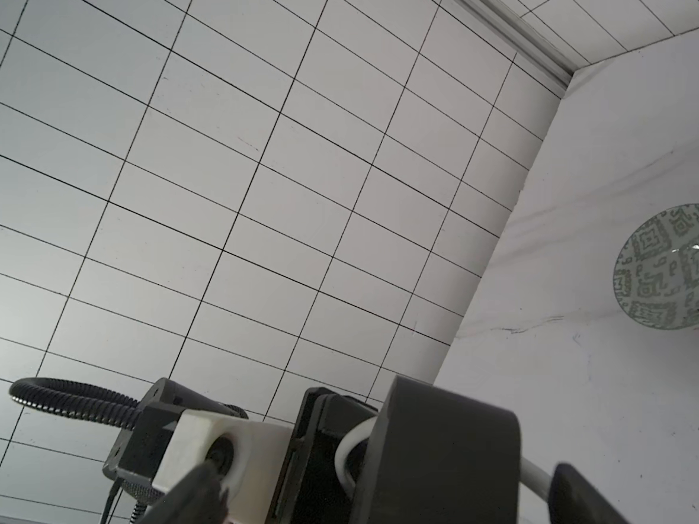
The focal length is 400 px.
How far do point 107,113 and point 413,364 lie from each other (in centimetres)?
62.1

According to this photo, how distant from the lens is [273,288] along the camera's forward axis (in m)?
0.681

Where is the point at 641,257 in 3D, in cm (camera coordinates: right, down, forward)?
(30.9, -0.4, 39.2)

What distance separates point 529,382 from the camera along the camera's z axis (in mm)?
521

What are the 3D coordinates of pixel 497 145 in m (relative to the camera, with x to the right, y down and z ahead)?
(0.277, -0.202, 0.712)

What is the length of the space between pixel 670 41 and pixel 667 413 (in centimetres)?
46.7

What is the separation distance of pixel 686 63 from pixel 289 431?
62.3 centimetres

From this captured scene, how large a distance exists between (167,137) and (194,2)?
182mm

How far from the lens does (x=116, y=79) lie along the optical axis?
23.16 inches

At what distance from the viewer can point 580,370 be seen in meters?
0.455

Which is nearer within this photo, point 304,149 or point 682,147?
point 682,147

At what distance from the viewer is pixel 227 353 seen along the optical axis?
68.6cm

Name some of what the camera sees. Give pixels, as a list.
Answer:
- power strip [447,455]

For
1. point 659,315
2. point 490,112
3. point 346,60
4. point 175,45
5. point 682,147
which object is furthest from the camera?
point 490,112

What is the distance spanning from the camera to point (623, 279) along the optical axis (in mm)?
392

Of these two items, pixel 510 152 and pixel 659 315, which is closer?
pixel 659 315

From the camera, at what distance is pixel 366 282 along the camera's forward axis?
0.710 m

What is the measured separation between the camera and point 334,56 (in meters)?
0.634
